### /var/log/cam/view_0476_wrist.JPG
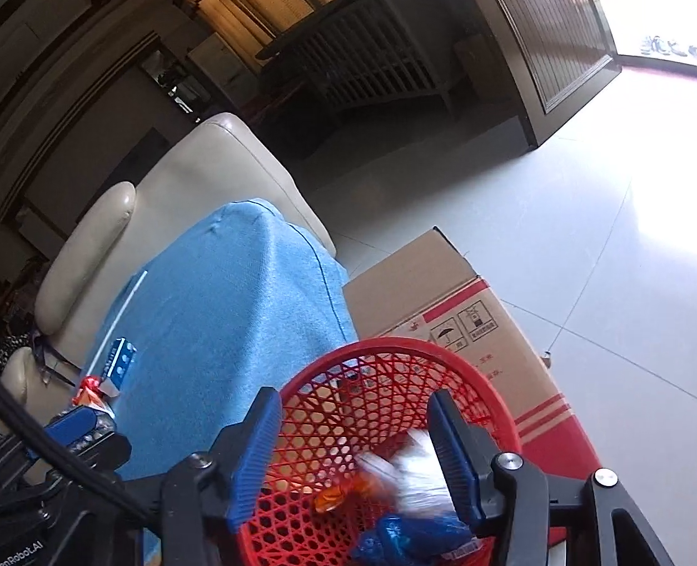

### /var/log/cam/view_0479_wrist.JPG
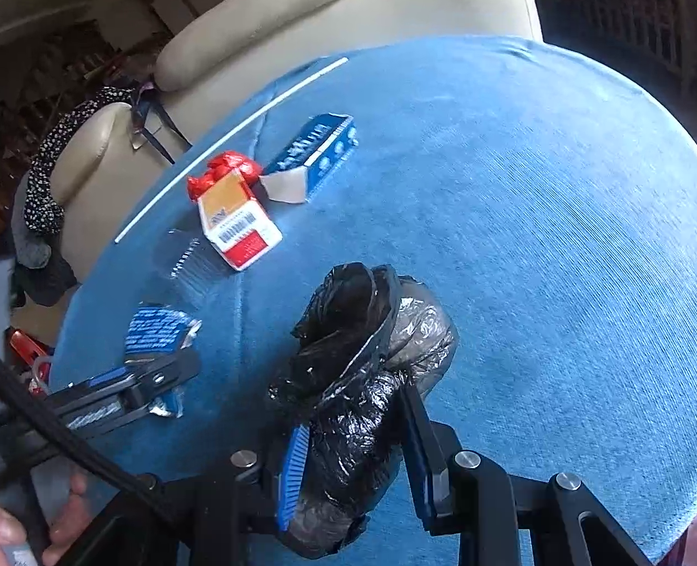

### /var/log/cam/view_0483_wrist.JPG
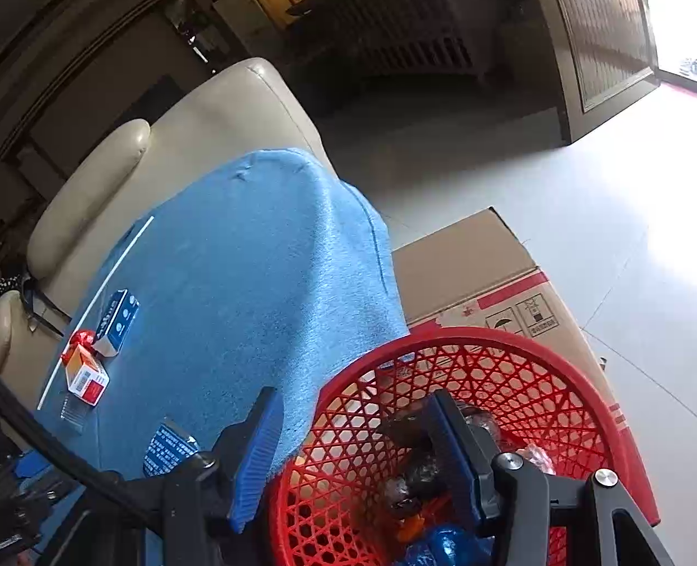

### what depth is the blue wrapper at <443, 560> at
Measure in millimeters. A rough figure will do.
approximately 183 millimetres

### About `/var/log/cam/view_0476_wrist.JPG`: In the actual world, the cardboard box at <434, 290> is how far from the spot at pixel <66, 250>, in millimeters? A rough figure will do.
approximately 977 millimetres

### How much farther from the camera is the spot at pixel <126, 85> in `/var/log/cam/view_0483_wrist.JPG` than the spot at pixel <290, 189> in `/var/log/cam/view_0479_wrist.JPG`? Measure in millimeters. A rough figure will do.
2927 millimetres

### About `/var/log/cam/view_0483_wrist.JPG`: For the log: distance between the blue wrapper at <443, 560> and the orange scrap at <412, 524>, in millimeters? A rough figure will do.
approximately 64 millimetres

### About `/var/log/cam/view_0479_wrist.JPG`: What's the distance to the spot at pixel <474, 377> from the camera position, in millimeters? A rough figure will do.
approximately 144 millimetres

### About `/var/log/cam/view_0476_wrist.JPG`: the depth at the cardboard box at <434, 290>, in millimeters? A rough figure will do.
approximately 453 millimetres

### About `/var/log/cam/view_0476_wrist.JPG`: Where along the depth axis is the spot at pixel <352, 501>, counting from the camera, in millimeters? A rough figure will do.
approximately 285 millimetres

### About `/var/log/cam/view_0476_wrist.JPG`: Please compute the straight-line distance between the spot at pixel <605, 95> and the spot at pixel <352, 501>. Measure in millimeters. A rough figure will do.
approximately 1810 millimetres

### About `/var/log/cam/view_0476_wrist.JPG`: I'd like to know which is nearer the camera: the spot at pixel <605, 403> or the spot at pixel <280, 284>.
the spot at pixel <280, 284>

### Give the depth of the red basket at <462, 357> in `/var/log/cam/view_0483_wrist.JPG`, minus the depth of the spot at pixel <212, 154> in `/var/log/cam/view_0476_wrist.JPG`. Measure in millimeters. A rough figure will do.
-611 millimetres

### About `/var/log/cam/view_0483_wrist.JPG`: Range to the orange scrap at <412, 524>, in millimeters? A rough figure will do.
approximately 245 millimetres

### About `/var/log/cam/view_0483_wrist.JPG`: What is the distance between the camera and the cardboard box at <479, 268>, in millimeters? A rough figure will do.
approximately 416 millimetres

